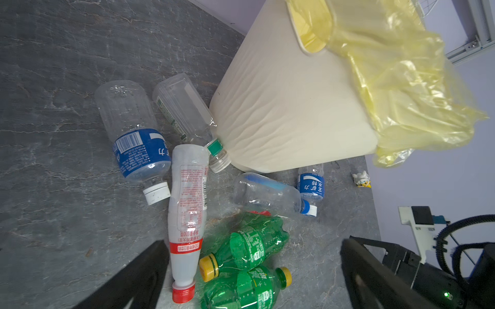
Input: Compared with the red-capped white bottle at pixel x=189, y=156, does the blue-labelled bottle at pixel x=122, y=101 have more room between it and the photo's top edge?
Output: no
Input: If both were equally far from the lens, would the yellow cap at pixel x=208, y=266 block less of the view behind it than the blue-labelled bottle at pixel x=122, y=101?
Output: yes
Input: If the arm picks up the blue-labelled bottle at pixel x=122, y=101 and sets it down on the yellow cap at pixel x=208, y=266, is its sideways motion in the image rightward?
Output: yes
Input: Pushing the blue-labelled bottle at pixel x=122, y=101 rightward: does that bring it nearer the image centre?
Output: yes
